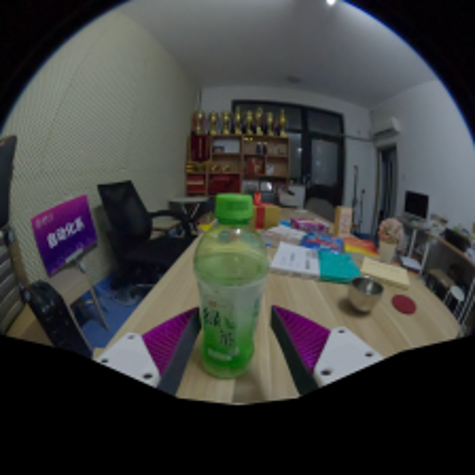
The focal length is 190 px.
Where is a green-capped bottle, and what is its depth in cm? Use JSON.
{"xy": [232, 291], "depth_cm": 14.1}
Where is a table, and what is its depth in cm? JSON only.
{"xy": [160, 297], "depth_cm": 33.9}
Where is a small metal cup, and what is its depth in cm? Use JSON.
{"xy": [365, 295], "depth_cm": 26.6}
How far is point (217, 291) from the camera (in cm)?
14.2
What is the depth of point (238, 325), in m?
0.153
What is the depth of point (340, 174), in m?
2.691
